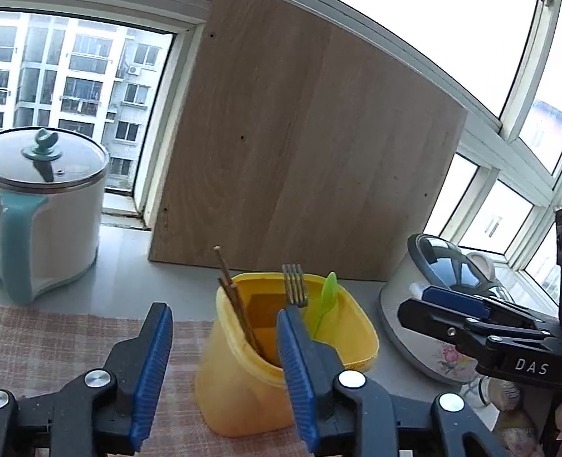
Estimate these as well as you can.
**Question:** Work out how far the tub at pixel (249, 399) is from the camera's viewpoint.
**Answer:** 0.253 m

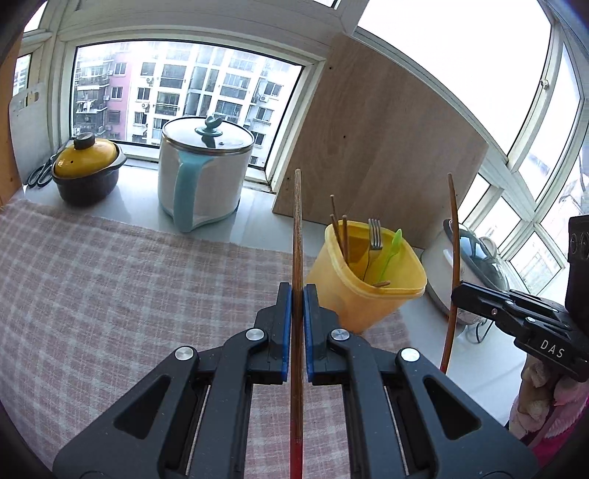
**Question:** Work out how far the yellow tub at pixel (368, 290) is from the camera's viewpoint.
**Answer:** 0.217 m

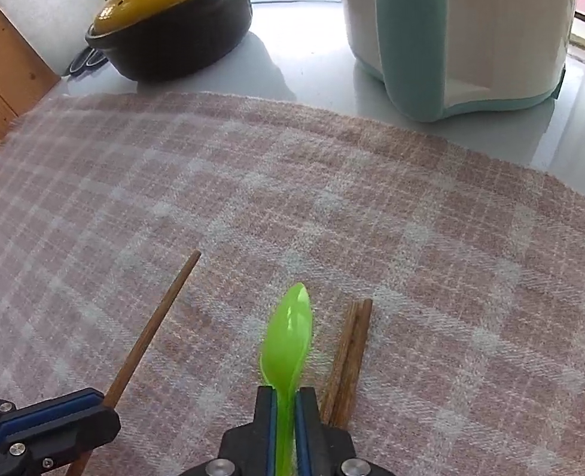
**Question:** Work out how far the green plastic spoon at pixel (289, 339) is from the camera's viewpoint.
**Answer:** 0.120 m

